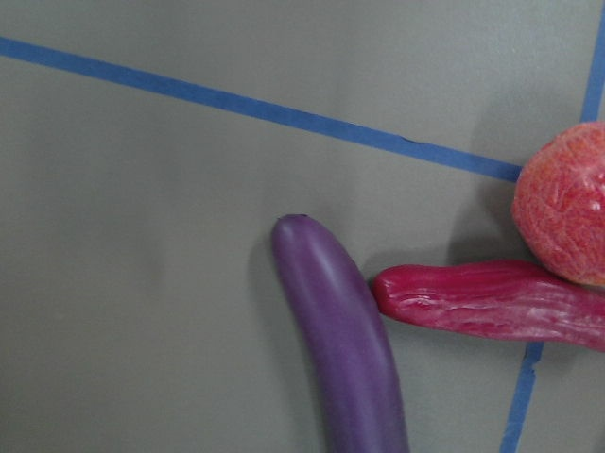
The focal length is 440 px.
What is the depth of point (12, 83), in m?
0.24
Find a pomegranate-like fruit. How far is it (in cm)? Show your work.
Pixel: (560, 192)
Opposite edges: (558, 135), (558, 274)
Apparent size = 274 - 135 = 139 px
Physical size ≈ 6.6 cm
Distance = focal length * physical size / apparent size = 440 * 6.6 / 139 = 20.9 cm
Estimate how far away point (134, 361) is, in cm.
24.5
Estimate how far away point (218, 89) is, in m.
0.24
